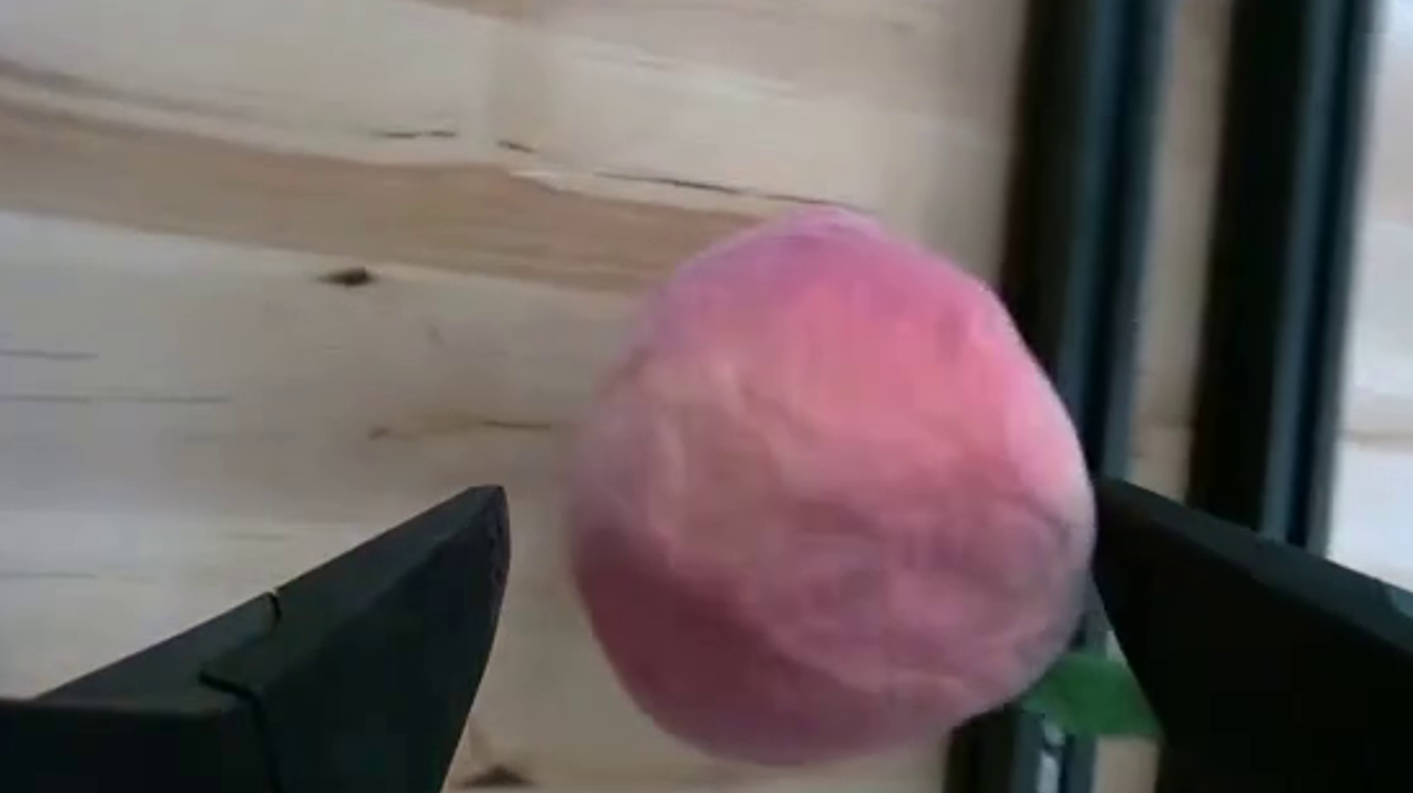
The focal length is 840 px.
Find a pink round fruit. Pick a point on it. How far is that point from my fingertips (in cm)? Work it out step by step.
Where the fingertips would meet: at (812, 514), depth ≈ 10.9 cm
Pink round fruit: at (824, 490), depth ≈ 8.3 cm
Forward = object depth - fingertip depth = 8.3 - 10.9 = -2.6 cm
Right of the fingertips ≈ -0.1 cm
Down from the fingertips ≈ -0.7 cm
Straight-line distance = √(forward² + right² + down²) = √((-2.6)² + (-0.1)² + (-0.7)²) = 2.7 cm
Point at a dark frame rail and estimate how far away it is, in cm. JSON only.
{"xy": [1231, 217], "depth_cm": 18.8}
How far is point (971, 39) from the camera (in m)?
0.167
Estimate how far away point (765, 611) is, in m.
0.084
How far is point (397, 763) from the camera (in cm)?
7.8
